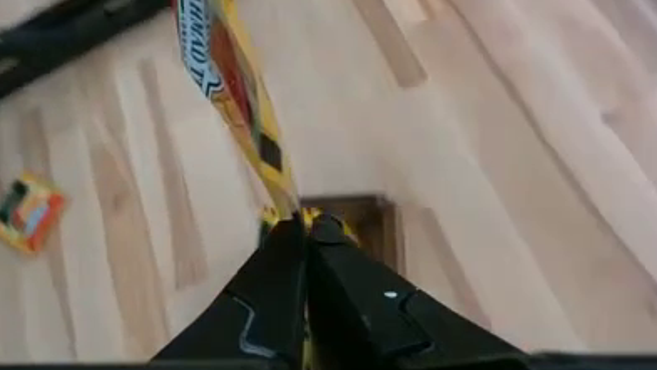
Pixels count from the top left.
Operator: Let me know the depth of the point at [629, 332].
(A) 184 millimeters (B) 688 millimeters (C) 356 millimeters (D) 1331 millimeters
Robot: (C)
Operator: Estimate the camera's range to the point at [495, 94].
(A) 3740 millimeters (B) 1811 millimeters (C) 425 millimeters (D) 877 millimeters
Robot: (C)
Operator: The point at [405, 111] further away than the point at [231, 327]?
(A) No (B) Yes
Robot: (B)
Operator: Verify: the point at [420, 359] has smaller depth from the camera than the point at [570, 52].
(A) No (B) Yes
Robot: (B)
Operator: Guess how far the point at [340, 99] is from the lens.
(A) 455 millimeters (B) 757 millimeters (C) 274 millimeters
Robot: (A)
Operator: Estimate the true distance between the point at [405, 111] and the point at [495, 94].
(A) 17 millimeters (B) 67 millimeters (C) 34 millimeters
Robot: (B)
